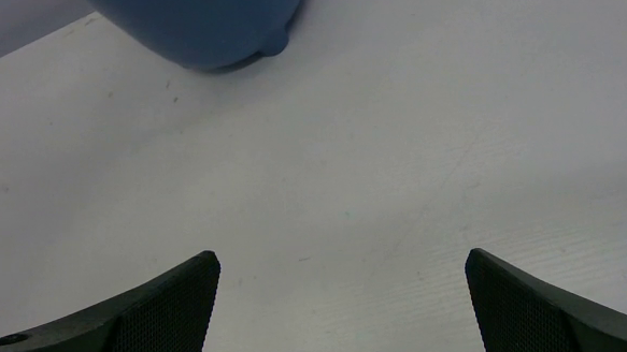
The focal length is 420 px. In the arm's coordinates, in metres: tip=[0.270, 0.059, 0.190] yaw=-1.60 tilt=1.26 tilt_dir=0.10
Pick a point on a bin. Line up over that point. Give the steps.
Bin: at (198, 0)
Where the gripper would land: (434, 308)
Offset right in the picture ~ -0.158 m
Offset up in the picture ~ 0.243 m
Picture right, in the arm's axes = (cos(yaw), sin(yaw)) = (cos(-1.60), sin(-1.60)) = (-0.029, -1.000)
Picture up, in the arm's axes = (-sin(yaw), cos(yaw)) = (1.000, -0.029)
Move = offset right * picture right + offset up * picture up = -0.158 * (-0.029, -1.000) + 0.243 * (1.000, -0.029) = (0.248, 0.151) m
New position = tip + move = (0.270, 0.059) + (0.248, 0.151) = (0.518, 0.210) m
Distance to move = sqrt(0.248**2 + 0.151**2) = 0.290 m
Lined up already (within 0.02 m)? 0.290 >= 0.02, so no
